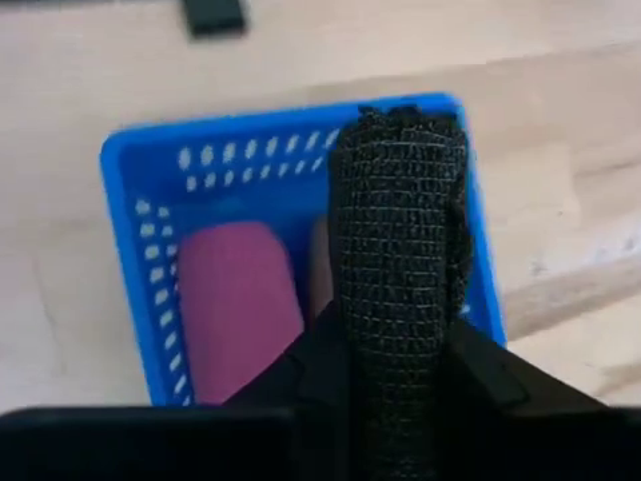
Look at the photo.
[INFO] point column 225, row 237 camera distance (millimeters): 150
[INFO] point column 390, row 366 camera distance (millimeters): 75
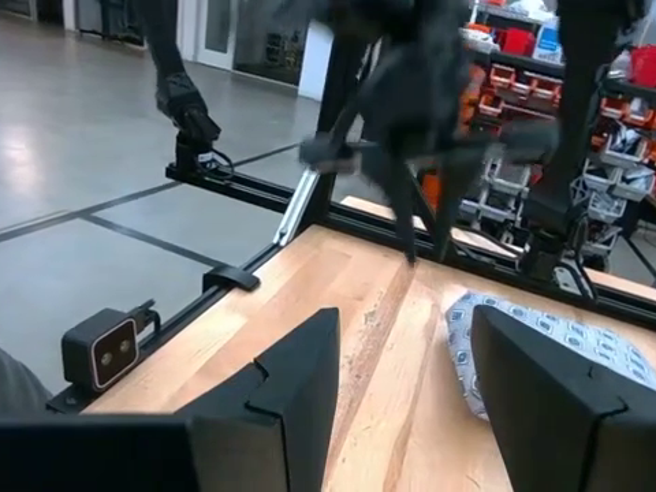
[INFO] point column 533, row 44 camera distance (millimeters): 2082
[INFO] point column 444, row 343 camera distance (millimeters): 487
